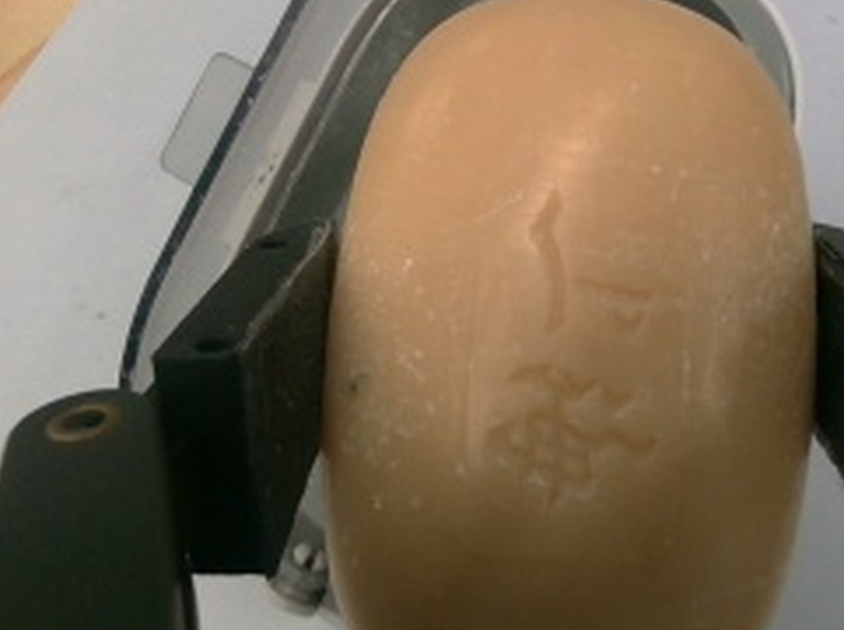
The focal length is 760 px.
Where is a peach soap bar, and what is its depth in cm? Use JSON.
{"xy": [569, 390], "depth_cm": 7.4}
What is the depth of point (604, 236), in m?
0.08
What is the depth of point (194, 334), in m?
0.07
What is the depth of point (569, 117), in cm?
7.9
